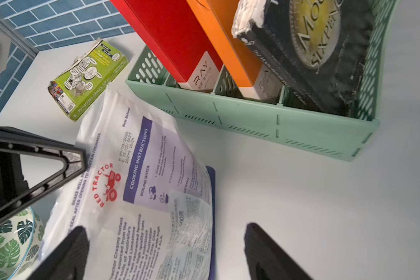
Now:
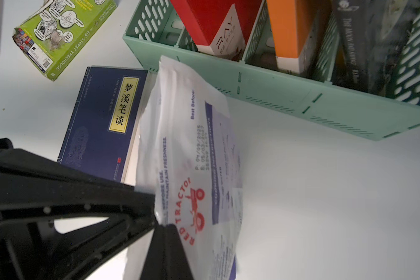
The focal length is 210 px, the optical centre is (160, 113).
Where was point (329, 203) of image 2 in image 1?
[310, 224]
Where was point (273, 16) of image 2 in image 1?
[220, 55]
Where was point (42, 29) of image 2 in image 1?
[70, 81]
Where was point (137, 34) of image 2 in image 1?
[138, 79]
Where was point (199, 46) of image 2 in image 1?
[180, 84]
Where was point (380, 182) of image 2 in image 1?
[358, 202]
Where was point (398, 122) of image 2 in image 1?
[350, 137]
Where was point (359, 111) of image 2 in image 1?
[314, 129]
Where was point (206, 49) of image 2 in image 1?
[185, 85]
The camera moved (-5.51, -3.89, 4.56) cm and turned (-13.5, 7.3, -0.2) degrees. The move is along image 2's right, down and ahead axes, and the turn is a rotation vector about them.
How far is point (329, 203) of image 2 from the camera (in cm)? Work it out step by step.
Same point in image 1: (310, 224)
Lens distortion: small, but non-square pixels can throw off triangulation
Estimated depth ≈ 24.4 cm
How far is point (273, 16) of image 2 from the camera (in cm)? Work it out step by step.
Same point in image 1: (220, 55)
Lens distortion: small, but non-square pixels can throw off triangulation
Estimated depth ≈ 17.4 cm
